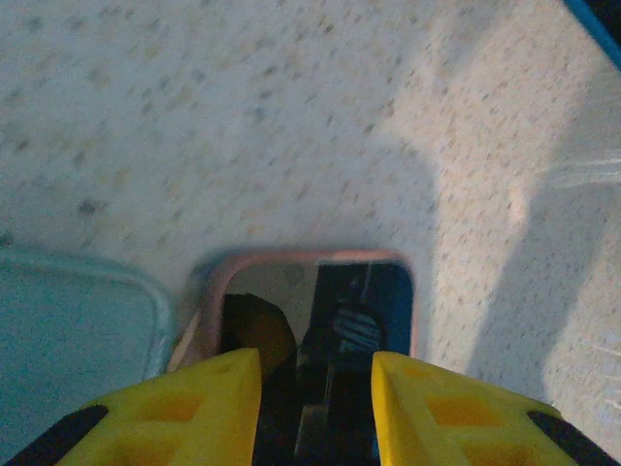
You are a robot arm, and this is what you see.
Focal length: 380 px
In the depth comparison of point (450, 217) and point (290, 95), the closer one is point (290, 95).
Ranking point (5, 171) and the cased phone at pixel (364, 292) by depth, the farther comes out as the cased phone at pixel (364, 292).
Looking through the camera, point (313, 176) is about 120 millimeters away.
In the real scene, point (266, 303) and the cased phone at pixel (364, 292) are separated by 33 millimeters, point to point.
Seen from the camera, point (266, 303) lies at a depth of 100 millimeters.
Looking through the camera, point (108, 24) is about 85 millimeters away.
